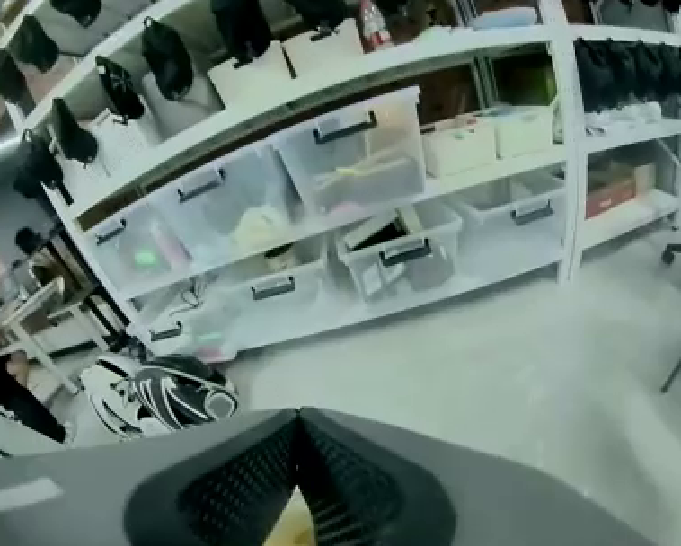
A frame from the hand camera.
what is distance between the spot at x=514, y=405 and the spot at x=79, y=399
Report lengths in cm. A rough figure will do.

263 centimeters

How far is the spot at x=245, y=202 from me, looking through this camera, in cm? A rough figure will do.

77 centimeters

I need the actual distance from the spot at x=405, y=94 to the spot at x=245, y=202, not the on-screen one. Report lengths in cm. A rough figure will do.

54 centimeters

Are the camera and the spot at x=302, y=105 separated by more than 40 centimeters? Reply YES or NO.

YES

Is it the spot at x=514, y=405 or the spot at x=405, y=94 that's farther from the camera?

the spot at x=514, y=405

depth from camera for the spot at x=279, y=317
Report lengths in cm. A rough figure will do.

113 centimeters

